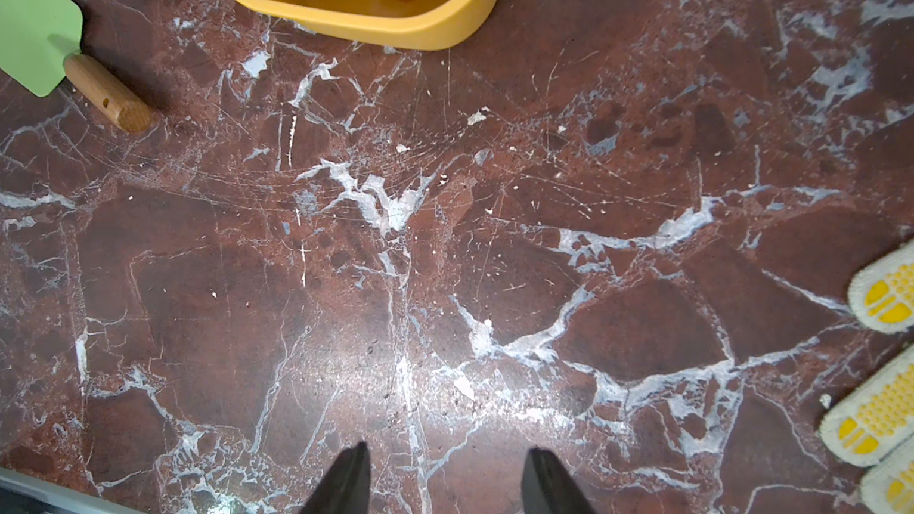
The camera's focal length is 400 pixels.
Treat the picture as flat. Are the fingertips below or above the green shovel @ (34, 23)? In the picture, the fingertips are below the green shovel @ (34, 23).
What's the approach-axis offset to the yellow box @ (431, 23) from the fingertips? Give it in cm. The yellow box @ (431, 23) is 14.3 centimeters ahead.
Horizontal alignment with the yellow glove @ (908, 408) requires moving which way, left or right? Right, judging by the image.
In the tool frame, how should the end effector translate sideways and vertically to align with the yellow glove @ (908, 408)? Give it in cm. It's 23.8 centimeters right and 7.9 centimeters down in the gripper's frame.
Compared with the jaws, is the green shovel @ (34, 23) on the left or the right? Going by the photo, left.
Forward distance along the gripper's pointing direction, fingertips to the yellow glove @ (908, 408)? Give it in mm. Approx. 88 millimeters.
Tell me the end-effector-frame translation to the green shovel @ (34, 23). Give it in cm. The hand-frame displacement from the fingertips to the green shovel @ (34, 23) is 32.1 centimeters left, 8.6 centimeters up and 28.2 centimeters forward.
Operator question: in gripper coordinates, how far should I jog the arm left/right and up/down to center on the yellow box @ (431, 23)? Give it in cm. The alignment correction needed for the yellow box @ (431, 23) in gripper coordinates is 0.8 centimeters left and 8.7 centimeters up.
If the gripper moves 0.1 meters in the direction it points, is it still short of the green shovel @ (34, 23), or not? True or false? True.
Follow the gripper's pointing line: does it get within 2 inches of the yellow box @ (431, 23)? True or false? False.
